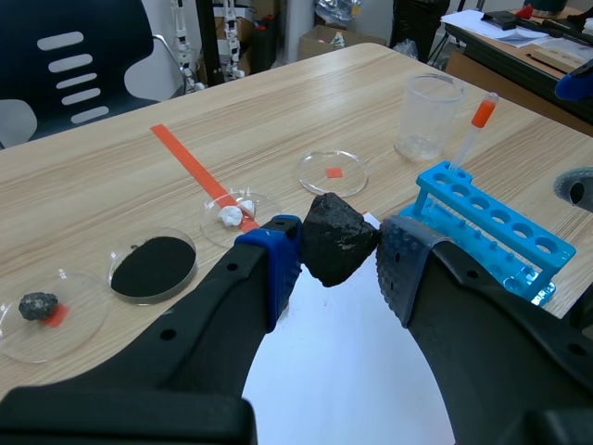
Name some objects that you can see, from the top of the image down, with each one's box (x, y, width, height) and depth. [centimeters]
1. black plastic chair: [0, 0, 156, 139]; 101.8 cm
2. cardboard box: [213, 6, 41, 37]; 213.6 cm
3. white paper sheet: [441, 10, 107, 37]; 100.3 cm
4. cardboard box: [298, 25, 88, 35]; 225.5 cm
5. cardboard box: [198, 48, 53, 36]; 229.8 cm
6. clear plastic cup: [395, 73, 69, 87]; 44.8 cm
7. red tape strip: [151, 124, 108, 109]; 48.0 cm
8. clear petri dish: [298, 151, 70, 46]; 48.6 cm
9. blue test tube rack: [400, 161, 175, 145]; 31.5 cm
10. clear petri dish: [201, 187, 81, 61]; 43.4 cm
11. white stone: [218, 206, 25, 21]; 40.5 cm
12. clear petri dish: [107, 228, 91, 77]; 37.1 cm
13. black powder: [111, 236, 85, 62]; 36.5 cm
14. white paper sheet: [244, 254, 211, 191]; 30.6 cm
15. clear petri dish: [0, 269, 110, 93]; 33.9 cm

